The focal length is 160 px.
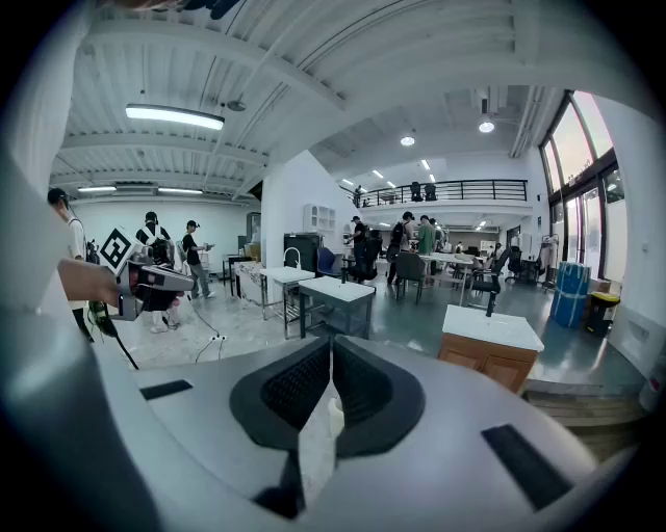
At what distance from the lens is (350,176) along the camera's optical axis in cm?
641.0

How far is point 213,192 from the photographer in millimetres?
4235

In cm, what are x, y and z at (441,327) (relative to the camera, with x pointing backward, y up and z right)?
(-152.8, -76.0, 123.0)

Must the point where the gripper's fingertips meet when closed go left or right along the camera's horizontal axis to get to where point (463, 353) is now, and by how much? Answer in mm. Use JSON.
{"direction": "right", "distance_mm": 723}

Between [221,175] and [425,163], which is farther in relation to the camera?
[425,163]

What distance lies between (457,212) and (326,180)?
4872 millimetres

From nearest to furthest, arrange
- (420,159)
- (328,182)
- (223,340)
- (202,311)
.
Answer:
(223,340), (202,311), (328,182), (420,159)

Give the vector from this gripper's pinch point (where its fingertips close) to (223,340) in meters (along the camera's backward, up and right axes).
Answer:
(-1.496, -0.926, -1.376)

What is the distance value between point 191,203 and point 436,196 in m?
8.921

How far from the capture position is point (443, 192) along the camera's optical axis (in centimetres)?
523.7

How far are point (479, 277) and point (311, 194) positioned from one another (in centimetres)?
403.1

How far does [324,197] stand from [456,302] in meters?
4.049

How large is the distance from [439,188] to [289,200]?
18.962 feet

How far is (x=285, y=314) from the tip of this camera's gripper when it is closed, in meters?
1.849

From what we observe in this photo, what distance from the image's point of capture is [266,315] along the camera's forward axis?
239.4cm

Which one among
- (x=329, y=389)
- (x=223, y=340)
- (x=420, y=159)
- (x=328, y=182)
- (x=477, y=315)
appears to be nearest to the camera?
(x=477, y=315)

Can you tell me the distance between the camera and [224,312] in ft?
7.580

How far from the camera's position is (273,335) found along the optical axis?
6.156 ft

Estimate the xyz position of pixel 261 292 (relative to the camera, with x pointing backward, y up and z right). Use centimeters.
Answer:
(-220.3, -45.9, -108.3)

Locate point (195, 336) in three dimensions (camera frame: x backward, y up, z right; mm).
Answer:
(-1531, -965, -1802)

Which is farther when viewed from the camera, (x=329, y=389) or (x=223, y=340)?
(x=223, y=340)

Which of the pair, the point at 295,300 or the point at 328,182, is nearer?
the point at 295,300

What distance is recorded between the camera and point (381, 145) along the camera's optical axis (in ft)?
17.812

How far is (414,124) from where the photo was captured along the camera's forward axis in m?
4.079

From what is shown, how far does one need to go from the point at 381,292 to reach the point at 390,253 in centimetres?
95.4

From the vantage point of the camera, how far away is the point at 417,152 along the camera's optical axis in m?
4.959

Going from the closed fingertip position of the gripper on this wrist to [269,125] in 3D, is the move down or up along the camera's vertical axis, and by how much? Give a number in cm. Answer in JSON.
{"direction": "up", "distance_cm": 201.6}
